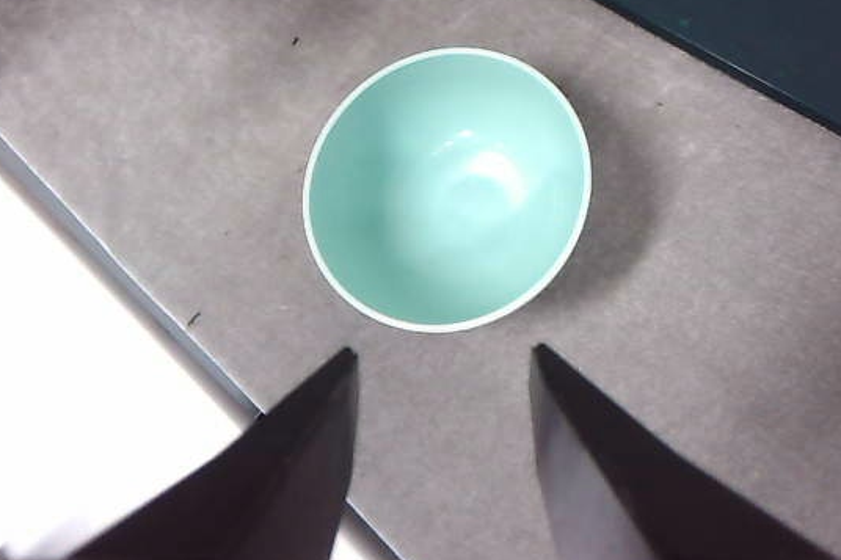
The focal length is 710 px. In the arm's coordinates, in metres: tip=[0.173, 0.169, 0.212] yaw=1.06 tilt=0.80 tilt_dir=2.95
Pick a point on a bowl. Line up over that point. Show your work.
Bowl: pixel (447, 187)
Where the gripper would land: (582, 435)
Error right in the picture ~ -0.055 m
Error up in the picture ~ 0.113 m
Picture right, in the arm's axes = (cos(yaw), sin(yaw)) = (cos(1.06), sin(1.06)) = (0.489, 0.872)
Picture up, in the arm's axes = (-sin(yaw), cos(yaw)) = (-0.872, 0.489)
Move = error right * picture right + error up * picture up = -0.055 * (0.489, 0.872) + 0.113 * (-0.872, 0.489) = (-0.125, 0.007) m
Goal = tip + move = (0.173, 0.169) + (-0.125, 0.007) = (0.048, 0.176) m
Distance to move = sqrt((-0.125)**2 + 0.007**2) = 0.125 m
Lined up before moving (within 0.02 m)? 0.125 >= 0.02, so no
